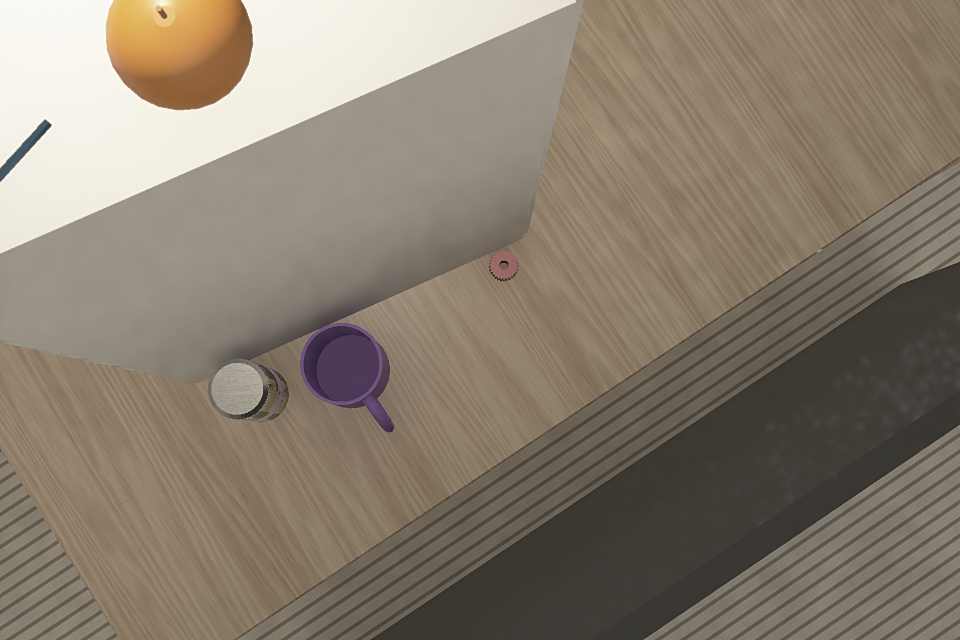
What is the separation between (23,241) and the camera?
59.4 cm

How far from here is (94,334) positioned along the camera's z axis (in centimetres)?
85.3

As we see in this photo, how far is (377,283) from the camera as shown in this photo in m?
1.169

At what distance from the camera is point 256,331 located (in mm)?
1134

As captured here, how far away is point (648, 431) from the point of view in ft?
6.758

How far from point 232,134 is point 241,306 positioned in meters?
0.400

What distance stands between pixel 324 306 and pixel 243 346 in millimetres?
85

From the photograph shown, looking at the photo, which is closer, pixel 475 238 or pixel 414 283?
pixel 475 238

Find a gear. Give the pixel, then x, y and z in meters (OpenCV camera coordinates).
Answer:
(508, 261), at (0.028, -0.056, 1.279)

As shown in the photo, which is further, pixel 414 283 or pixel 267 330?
pixel 414 283

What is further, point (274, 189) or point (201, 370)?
point (201, 370)

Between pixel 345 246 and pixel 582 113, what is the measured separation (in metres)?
0.450

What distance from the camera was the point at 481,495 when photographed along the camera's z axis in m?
2.050

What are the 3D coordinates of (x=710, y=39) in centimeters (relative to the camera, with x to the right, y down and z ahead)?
(22.9, -27.9, 131.9)

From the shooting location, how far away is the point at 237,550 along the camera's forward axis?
4.167 feet

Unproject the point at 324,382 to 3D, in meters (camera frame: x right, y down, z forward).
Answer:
(-0.150, 0.060, 1.281)

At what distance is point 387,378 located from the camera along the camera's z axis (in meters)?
1.266

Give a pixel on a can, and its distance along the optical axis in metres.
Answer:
(247, 391), 1.150 metres

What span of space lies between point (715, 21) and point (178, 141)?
84.0 centimetres
